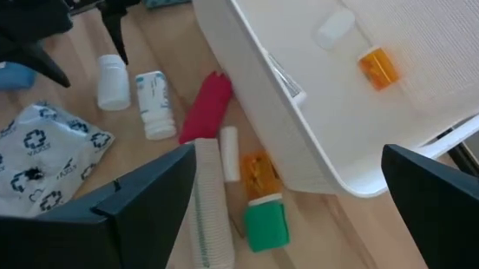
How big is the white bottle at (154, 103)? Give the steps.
True size ≈ 8.8 cm
Opposite edges: (148, 73), (161, 138)
Size in pixels = √((161 - 148)² + (138 - 73)²) = 66 px
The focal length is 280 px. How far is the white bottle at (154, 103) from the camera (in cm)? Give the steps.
Distance from the camera = focal length × true size / size in pixels = 280 × 8.8 / 66 = 37.3 cm
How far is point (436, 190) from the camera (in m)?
0.079
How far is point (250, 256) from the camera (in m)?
0.388
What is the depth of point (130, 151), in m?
0.392
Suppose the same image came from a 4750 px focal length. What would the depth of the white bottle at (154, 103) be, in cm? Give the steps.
Distance from the camera = focal length × true size / size in pixels = 4750 × 8.8 / 66 = 633.3 cm
